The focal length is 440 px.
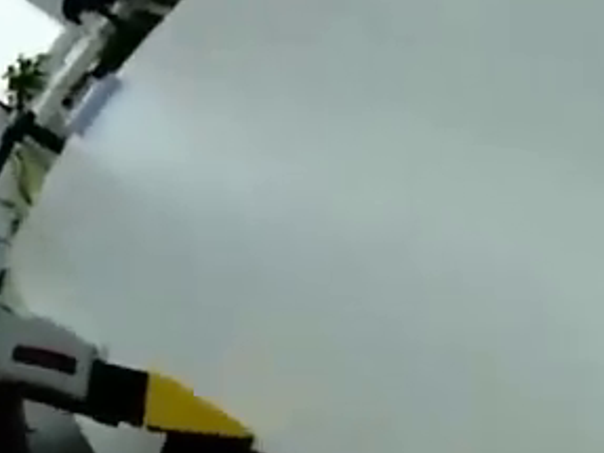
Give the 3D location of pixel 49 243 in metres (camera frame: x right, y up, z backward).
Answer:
(-0.322, -0.001, -0.503)

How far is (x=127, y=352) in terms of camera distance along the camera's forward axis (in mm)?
269

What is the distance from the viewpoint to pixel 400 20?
28.2cm

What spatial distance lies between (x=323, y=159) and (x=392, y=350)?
0.395 feet

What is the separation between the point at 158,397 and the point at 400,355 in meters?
0.089

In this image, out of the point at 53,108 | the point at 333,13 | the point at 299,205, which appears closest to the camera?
the point at 299,205

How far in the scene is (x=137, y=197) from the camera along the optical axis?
372 millimetres

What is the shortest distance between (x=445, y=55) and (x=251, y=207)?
14.0cm

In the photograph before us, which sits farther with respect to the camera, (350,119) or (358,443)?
(350,119)

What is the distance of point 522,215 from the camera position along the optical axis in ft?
0.511

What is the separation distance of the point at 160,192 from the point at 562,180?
28.8 cm

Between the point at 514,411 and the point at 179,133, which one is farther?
the point at 179,133

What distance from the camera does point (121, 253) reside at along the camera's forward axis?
0.341 meters

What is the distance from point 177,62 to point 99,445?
1.473 feet

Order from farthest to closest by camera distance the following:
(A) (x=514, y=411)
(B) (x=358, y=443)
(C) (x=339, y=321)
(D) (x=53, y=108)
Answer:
1. (D) (x=53, y=108)
2. (C) (x=339, y=321)
3. (B) (x=358, y=443)
4. (A) (x=514, y=411)

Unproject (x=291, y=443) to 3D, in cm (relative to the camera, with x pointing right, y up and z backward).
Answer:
(-0.7, -8.6, -16.4)

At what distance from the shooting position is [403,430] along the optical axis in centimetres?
14.0

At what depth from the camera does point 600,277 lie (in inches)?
4.95

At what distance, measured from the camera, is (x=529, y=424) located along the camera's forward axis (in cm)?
11.6

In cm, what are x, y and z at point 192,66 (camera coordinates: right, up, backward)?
(-12.9, 18.5, -47.6)

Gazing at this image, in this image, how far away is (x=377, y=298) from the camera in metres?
0.175

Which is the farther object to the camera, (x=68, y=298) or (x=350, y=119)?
(x=68, y=298)

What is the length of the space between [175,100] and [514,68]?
344mm
